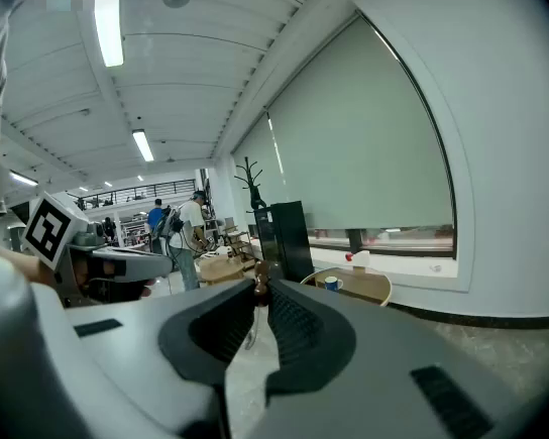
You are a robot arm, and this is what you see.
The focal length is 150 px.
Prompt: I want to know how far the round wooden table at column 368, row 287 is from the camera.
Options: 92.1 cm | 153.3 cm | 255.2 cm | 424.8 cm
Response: 92.1 cm

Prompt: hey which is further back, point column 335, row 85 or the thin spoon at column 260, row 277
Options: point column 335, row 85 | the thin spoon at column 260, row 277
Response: point column 335, row 85

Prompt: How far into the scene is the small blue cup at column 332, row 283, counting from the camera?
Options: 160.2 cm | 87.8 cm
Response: 87.8 cm

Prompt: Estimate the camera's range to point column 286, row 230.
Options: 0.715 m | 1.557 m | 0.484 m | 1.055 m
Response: 1.557 m

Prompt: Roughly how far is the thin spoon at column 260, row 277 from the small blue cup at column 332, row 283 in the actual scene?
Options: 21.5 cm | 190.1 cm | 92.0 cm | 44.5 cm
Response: 92.0 cm

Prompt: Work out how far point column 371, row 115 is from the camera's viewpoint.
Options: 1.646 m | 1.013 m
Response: 1.013 m

